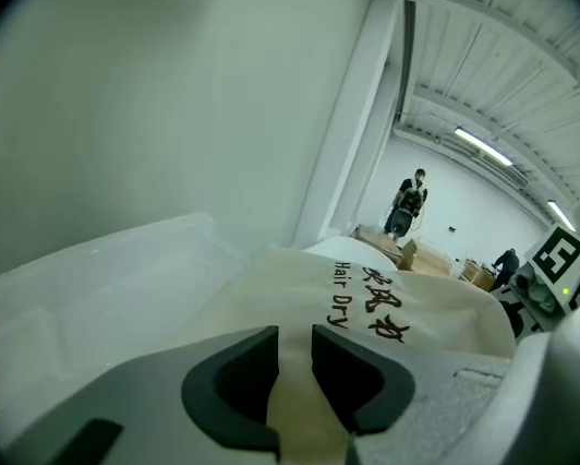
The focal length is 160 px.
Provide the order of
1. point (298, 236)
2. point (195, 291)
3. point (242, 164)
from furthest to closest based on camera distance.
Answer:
1. point (298, 236)
2. point (242, 164)
3. point (195, 291)

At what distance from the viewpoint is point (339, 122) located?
87.5cm

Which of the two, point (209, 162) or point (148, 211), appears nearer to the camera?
point (148, 211)

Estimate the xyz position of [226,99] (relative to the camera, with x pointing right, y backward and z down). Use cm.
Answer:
(-16.3, -34.4, -33.4)

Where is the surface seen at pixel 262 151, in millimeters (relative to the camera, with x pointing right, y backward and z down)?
(-99, -550, -286)

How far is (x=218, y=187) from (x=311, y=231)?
76.3 centimetres

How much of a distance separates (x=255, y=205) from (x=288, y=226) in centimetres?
39.4

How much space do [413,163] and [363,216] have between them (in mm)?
1764

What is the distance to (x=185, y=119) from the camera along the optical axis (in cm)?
29.0

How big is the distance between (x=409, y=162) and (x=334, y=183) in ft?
11.62

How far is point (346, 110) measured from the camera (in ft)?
2.76

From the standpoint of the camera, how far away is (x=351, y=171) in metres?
1.85

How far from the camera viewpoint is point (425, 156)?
292.8 cm

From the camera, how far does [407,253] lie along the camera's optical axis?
1.64 meters

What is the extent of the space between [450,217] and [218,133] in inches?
182.92

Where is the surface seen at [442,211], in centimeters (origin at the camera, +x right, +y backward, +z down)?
(351.2, -295.8, -55.3)

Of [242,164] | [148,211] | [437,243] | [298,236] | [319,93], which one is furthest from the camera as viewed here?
[437,243]

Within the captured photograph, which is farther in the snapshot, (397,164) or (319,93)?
(397,164)

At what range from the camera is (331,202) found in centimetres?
104.5

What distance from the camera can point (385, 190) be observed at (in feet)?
11.58

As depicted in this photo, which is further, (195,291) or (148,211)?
(148,211)

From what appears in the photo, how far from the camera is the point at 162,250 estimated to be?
22.2cm

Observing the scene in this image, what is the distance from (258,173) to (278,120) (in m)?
0.21
